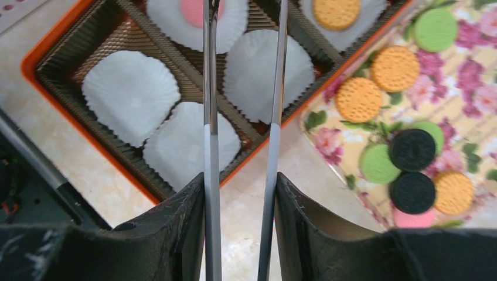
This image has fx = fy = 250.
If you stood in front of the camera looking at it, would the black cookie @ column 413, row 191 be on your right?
No.
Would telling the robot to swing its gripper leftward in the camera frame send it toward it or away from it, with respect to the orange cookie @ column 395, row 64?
Away from it.
